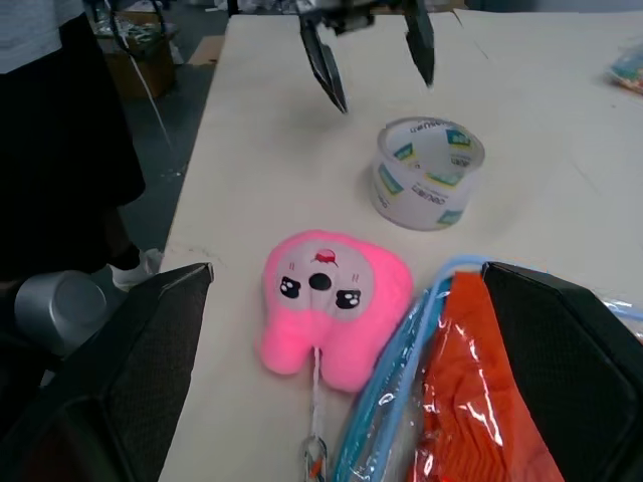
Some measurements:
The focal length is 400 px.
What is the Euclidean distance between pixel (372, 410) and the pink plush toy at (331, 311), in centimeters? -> 5.7 centimeters
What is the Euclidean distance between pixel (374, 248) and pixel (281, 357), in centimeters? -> 8.8 centimeters
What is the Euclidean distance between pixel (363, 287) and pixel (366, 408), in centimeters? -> 6.5 centimeters
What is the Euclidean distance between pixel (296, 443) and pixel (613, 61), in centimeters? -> 67.1 centimeters
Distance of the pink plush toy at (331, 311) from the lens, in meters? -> 0.231 meters
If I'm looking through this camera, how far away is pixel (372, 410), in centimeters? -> 20.7 centimeters
